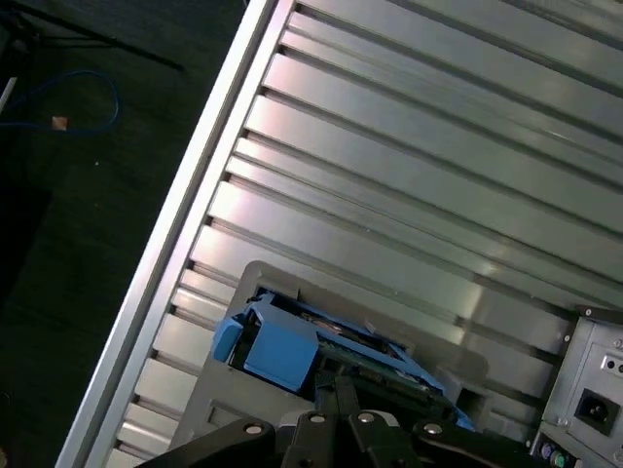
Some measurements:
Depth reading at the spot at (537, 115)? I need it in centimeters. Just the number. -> 33.1
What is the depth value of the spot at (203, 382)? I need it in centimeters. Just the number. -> 30.8
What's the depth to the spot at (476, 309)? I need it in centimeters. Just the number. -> 32.4
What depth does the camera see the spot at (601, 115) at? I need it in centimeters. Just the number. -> 33.2
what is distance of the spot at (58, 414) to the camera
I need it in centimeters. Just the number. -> 109.9
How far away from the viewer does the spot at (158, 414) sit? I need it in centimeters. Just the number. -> 31.4
